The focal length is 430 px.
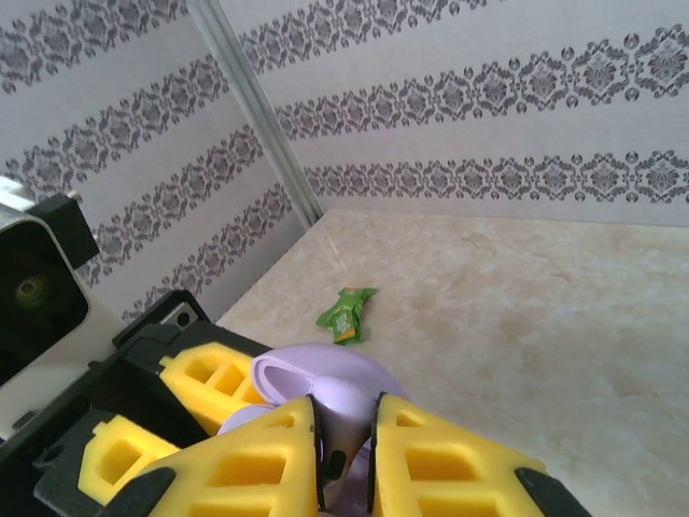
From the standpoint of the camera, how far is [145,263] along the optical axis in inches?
27.89

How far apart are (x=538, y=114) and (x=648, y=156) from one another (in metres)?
0.133

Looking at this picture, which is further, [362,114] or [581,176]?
[362,114]

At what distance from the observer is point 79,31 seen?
23.50 inches

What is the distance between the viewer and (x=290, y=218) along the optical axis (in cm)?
92.6

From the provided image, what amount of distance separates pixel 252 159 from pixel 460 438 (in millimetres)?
825

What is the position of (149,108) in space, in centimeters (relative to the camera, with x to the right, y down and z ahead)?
(-31.7, -25.1, 68.1)

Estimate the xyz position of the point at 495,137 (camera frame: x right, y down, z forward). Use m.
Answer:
(0.210, -0.175, 0.587)

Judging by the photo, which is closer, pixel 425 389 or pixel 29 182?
pixel 425 389

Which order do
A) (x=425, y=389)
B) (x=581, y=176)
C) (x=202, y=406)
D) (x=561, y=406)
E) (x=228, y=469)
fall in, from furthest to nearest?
1. (x=581, y=176)
2. (x=425, y=389)
3. (x=561, y=406)
4. (x=202, y=406)
5. (x=228, y=469)

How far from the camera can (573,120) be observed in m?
0.510

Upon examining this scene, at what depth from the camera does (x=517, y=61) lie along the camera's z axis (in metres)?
0.504

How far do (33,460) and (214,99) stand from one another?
0.742 meters

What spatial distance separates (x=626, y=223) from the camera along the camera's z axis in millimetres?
554

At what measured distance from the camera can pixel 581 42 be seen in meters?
0.454

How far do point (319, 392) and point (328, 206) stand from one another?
0.846 meters

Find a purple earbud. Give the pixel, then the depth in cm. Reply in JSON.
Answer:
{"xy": [351, 425], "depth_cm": 8.7}

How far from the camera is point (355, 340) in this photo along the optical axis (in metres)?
0.577

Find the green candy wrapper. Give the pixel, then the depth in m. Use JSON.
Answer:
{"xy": [347, 311], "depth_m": 0.597}
